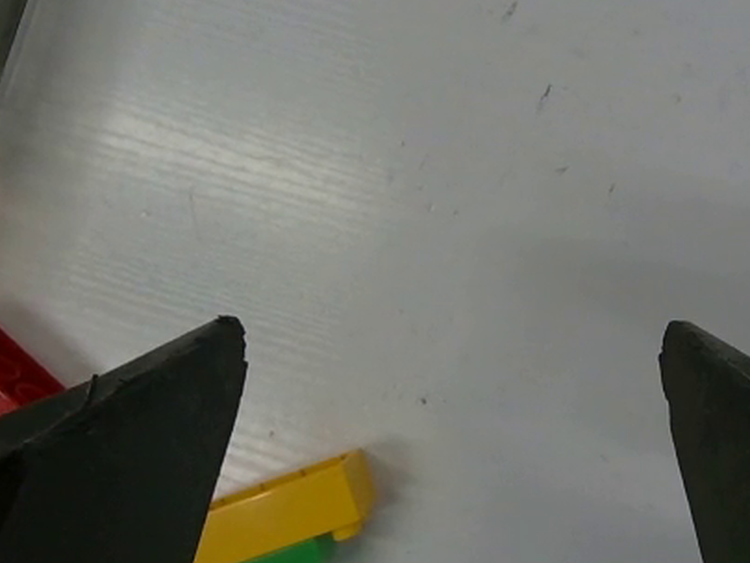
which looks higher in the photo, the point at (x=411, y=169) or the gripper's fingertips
The point at (x=411, y=169) is higher in the photo.
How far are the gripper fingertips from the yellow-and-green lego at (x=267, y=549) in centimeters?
13.5 cm, roughly.
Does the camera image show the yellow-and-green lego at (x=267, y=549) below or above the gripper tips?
The yellow-and-green lego at (x=267, y=549) appears below the gripper tips in the camera image.
